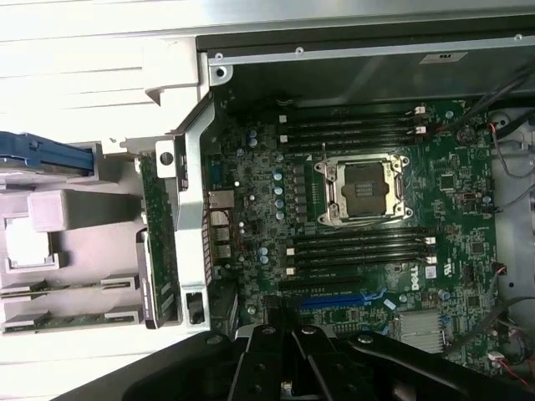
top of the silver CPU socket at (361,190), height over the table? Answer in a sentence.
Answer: It reaches 22 millimetres.
